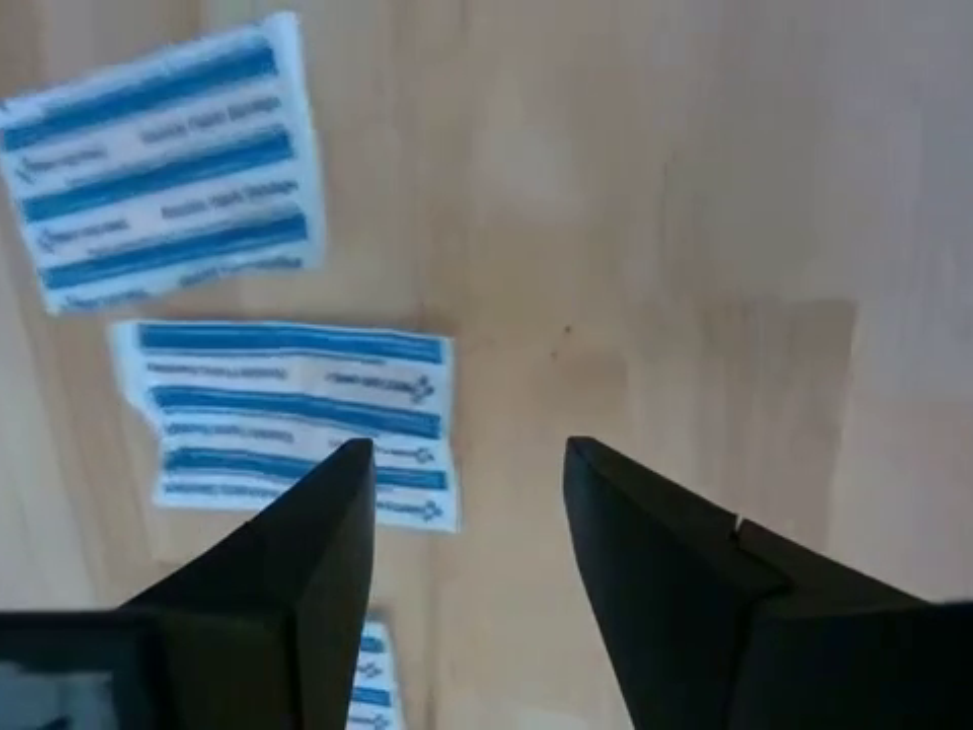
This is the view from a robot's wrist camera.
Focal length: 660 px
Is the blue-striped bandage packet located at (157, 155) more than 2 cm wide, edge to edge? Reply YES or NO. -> YES
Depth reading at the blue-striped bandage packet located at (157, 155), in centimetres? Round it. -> 16 cm
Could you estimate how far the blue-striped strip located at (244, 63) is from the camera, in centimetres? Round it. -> 14 cm
